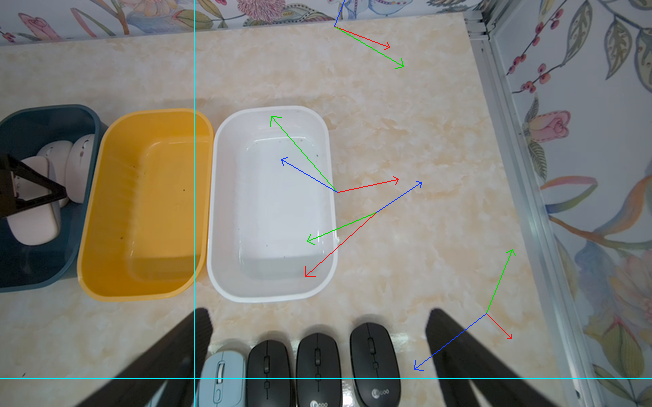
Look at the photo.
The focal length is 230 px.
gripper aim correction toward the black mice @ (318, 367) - Left by 0 inches and down by 9 inches
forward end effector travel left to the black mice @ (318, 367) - 4 inches
